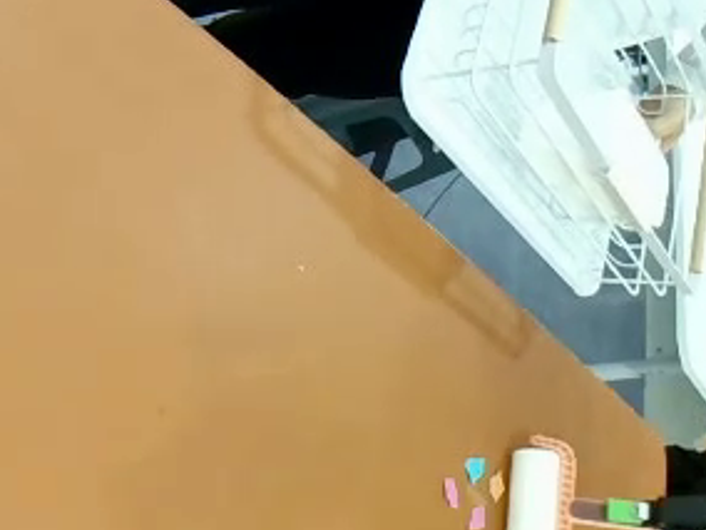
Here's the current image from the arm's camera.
Give the range difference of the point at <438, 518> relative to the point at <220, 55>.
=> It's 12.7 cm deeper.
ok so the point at <309, 344> and the point at <446, 404>, which one is further away from the camera in this shot
=> My answer is the point at <446, 404>.
Is the point at <33, 424> nearer than 20 cm to the camera or not? Return a boolean.
=> False
What distance separates the point at <580, 421> from the camera?
=> The depth is 102.2 cm.
Please tell me the depth of the point at <476, 486> as seen from the camera.
=> 79.3 cm, roughly.
What's the length of the vector from the point at <476, 486> to the point at <438, 518>?
=> The distance is about 7.5 cm.
